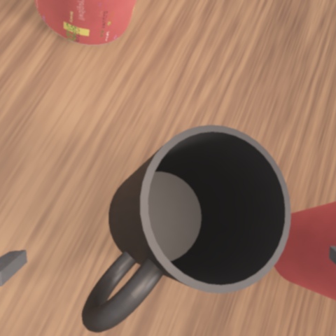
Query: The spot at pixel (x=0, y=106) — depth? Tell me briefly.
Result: About 199mm.
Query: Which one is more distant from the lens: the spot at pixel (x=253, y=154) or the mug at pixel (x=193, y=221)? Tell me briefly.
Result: The mug at pixel (x=193, y=221) lies farther out.
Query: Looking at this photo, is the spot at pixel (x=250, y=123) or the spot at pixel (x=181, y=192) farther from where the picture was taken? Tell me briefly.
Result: The spot at pixel (x=250, y=123) sits farther back.
